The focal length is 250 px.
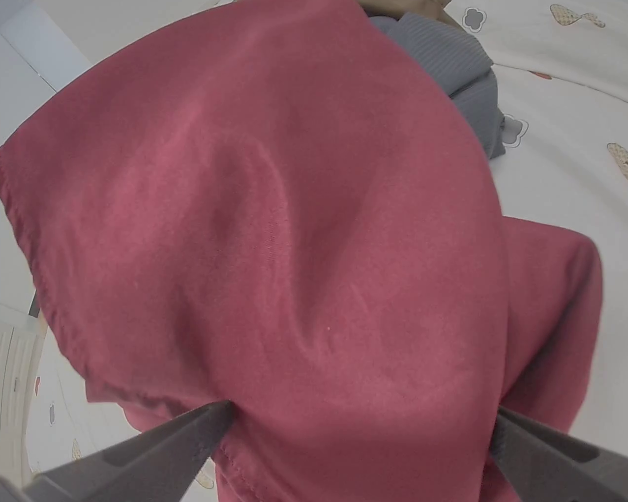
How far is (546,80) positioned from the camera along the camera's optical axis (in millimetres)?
219

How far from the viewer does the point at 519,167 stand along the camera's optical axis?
0.178m

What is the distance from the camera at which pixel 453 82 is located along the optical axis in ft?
0.403

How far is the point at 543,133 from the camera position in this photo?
0.597 feet

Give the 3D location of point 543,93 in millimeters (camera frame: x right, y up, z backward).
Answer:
(268, 204, -209)

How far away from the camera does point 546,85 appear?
21.4 cm

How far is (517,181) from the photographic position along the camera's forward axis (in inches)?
6.80

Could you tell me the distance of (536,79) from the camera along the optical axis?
225mm

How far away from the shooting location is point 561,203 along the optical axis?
0.487 ft

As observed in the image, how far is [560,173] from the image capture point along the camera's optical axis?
0.159 metres
